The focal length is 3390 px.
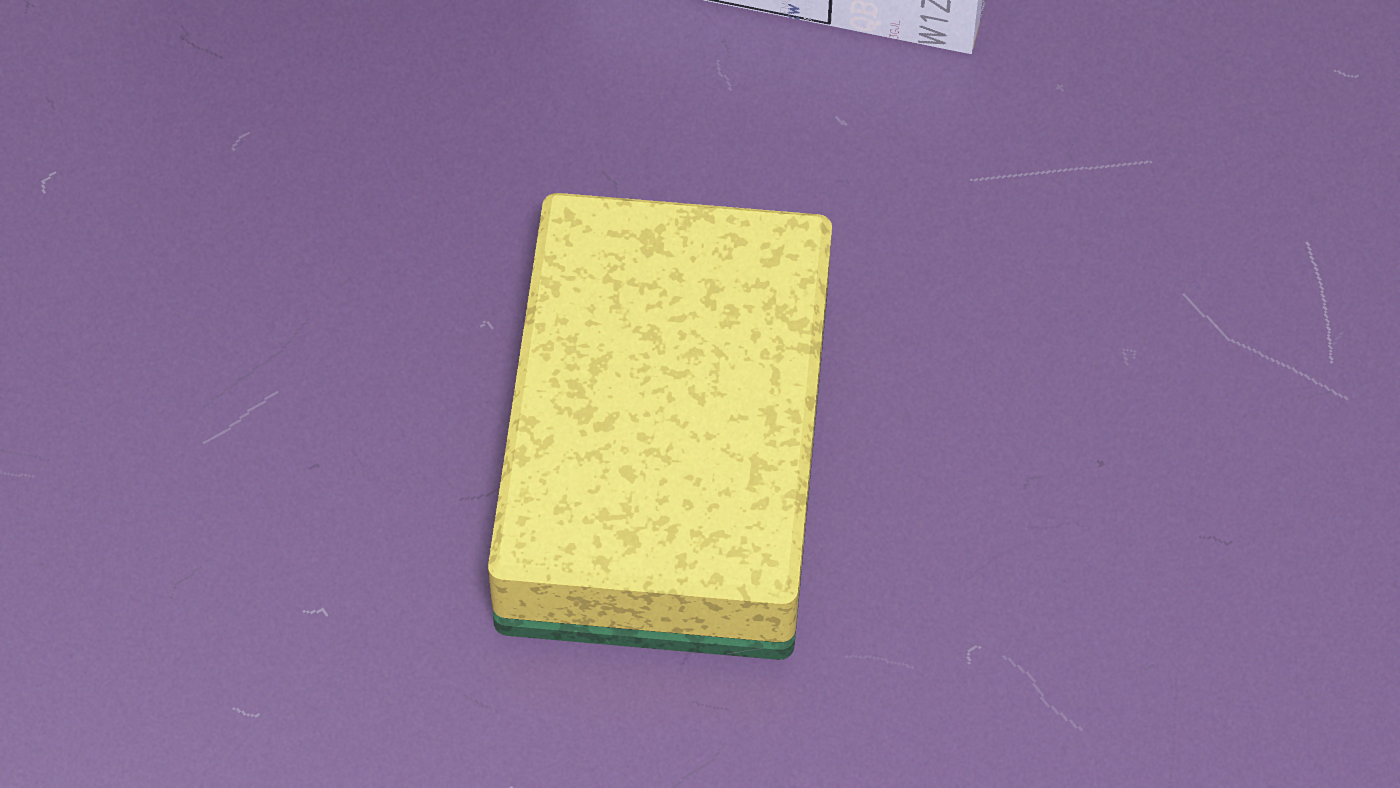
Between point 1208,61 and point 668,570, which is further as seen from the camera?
point 1208,61

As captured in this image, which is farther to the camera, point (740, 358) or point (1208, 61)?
point (1208, 61)

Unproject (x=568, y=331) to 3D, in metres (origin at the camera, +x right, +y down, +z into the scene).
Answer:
(-0.025, -0.012, 0.650)

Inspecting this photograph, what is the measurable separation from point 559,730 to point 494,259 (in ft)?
0.35

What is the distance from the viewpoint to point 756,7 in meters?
0.72

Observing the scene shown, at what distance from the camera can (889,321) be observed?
682 mm

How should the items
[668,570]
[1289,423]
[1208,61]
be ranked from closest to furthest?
[668,570]
[1289,423]
[1208,61]

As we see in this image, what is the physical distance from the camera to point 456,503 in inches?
25.91

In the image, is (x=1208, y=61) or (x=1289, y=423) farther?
(x=1208, y=61)

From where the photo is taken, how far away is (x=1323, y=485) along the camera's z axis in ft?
2.17

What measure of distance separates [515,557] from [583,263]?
67mm

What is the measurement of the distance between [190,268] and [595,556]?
0.392ft

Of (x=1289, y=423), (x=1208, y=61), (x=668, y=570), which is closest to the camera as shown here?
(x=668, y=570)

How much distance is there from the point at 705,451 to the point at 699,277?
0.04 m

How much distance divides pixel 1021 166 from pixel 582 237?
3.93 inches

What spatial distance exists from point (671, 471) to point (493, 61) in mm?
125

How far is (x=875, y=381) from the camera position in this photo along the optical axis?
2.211ft

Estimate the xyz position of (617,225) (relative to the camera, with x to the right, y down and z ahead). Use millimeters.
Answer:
(-16, -33, 664)

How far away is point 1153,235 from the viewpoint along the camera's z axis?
2.275 feet

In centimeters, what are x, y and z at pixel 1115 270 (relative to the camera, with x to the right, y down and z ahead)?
(8.4, -2.5, 68.9)

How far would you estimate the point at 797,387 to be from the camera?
64.4cm

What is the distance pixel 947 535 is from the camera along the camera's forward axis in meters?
0.66

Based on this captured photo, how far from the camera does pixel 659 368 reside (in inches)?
25.42
